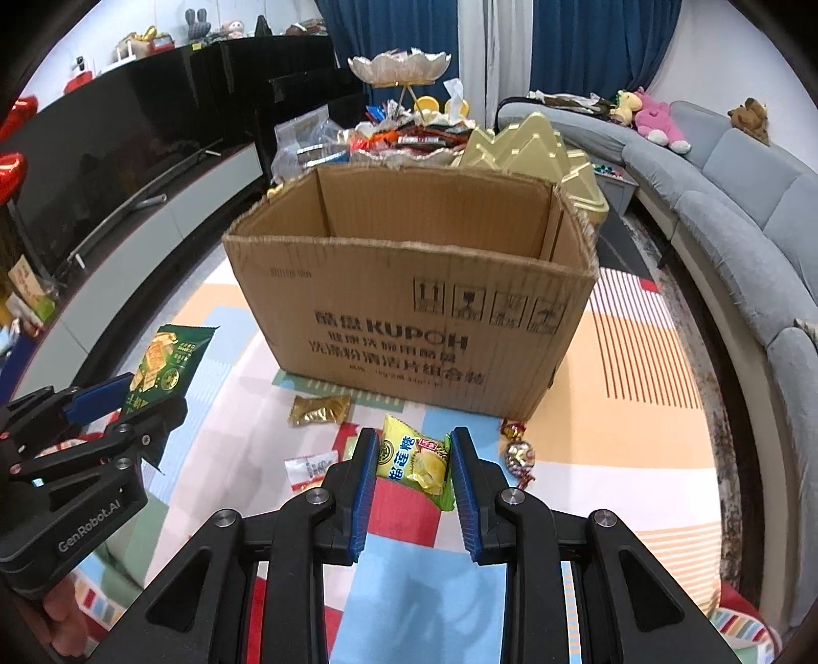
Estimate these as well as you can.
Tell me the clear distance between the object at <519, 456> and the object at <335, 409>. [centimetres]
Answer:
13
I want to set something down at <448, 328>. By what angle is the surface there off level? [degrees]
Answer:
88
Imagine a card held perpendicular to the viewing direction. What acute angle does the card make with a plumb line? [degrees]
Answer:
48
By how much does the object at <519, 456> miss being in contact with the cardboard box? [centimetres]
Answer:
2
